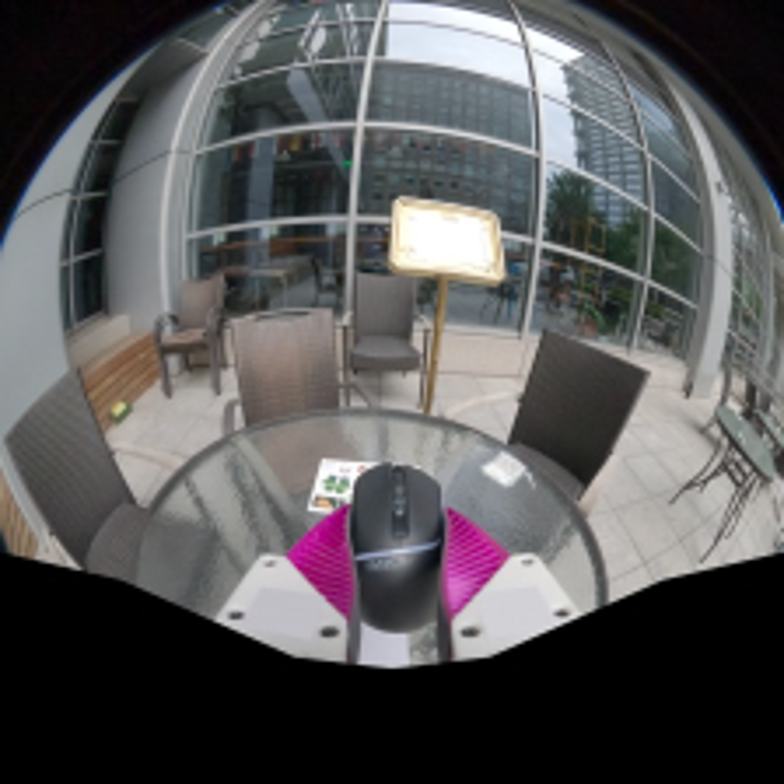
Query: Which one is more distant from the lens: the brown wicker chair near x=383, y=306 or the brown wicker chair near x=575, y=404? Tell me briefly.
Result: The brown wicker chair near x=383, y=306 is further away.
